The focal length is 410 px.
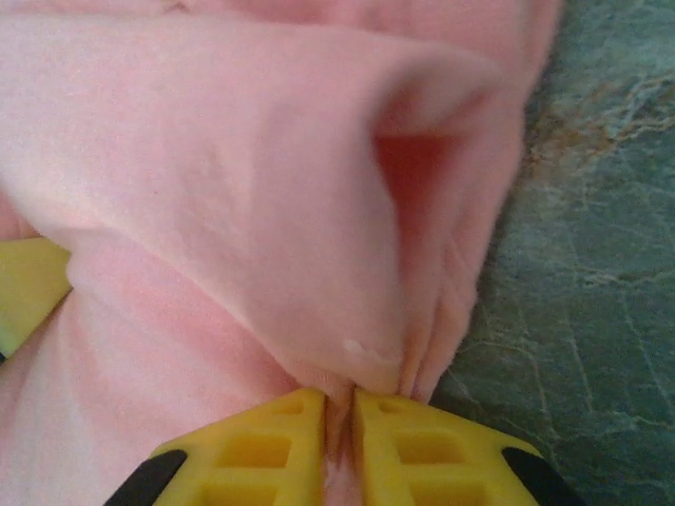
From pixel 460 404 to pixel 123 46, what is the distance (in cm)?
11.9

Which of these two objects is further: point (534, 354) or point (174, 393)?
point (174, 393)

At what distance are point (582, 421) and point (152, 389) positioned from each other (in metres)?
0.109

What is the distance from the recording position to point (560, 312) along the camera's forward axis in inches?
2.74

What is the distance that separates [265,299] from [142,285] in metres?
0.049

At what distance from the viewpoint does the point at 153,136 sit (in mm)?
102

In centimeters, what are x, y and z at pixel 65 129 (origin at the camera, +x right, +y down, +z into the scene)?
(-7.8, -3.4, 11.5)

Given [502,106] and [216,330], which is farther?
[216,330]

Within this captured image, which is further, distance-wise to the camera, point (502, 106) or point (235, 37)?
point (235, 37)

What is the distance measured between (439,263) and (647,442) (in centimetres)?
4.4

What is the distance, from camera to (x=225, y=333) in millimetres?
103

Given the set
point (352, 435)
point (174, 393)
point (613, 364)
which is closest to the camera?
point (613, 364)

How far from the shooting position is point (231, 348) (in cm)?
10.2

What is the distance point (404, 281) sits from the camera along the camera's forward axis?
3.12 inches

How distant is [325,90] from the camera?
0.078 m

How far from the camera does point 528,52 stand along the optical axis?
2.53 inches

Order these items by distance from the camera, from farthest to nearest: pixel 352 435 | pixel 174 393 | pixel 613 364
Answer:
pixel 174 393 → pixel 352 435 → pixel 613 364

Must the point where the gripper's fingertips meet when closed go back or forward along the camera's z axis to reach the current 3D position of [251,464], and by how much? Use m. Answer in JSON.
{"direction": "back", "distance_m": 0.022}

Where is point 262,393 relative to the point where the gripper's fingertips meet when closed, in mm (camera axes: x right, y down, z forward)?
(-20, 0, 6)

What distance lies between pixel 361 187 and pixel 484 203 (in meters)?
0.022

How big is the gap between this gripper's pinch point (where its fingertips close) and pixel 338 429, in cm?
0.7

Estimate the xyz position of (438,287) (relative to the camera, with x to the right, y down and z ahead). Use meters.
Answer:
(0.018, 0.007, 0.078)

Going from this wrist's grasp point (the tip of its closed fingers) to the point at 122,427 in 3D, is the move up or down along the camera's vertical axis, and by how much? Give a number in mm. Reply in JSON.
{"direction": "down", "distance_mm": 20}

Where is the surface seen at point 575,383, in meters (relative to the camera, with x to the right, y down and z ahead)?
(0.040, 0.023, 0.070)

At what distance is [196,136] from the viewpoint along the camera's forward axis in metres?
0.095

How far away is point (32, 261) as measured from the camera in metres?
0.133

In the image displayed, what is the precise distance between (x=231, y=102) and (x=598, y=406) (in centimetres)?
9.1
